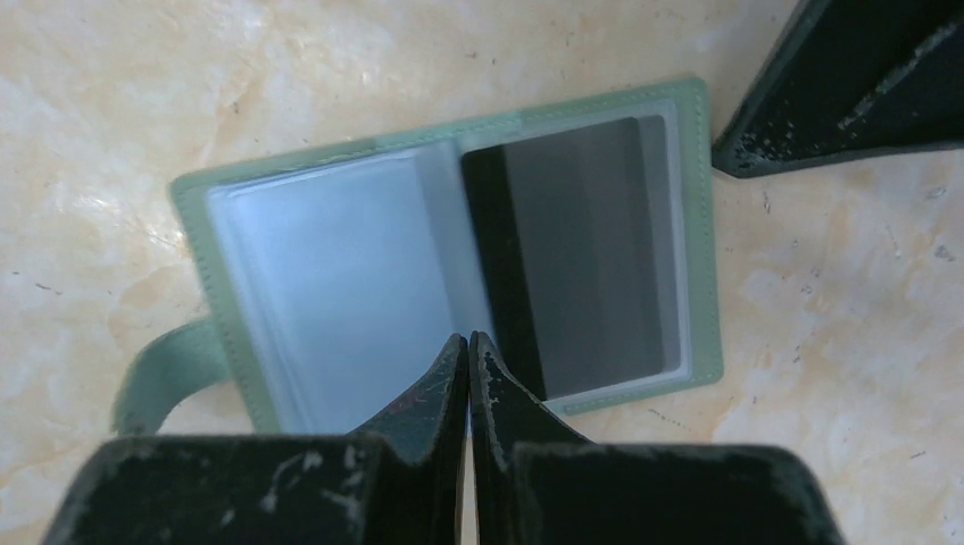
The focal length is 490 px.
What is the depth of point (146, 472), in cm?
3.2
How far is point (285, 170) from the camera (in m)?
0.142
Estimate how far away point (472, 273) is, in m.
0.158
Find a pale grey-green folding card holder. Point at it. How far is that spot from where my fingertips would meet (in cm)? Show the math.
Where the fingertips would meet: pixel (469, 344), depth ~ 14.9 cm
Pale grey-green folding card holder: pixel (335, 237), depth ~ 14.8 cm
Ahead = object depth - fingertip depth = 14.8 - 14.9 = -0.1 cm
Right of the fingertips ~ -4.0 cm
Down from the fingertips ~ -3.2 cm
Total distance = sqrt(ahead**2 + right**2 + down**2) = sqrt((-0.1)**2 + (-4.0)**2 + (-3.2)**2) = 5.1 cm
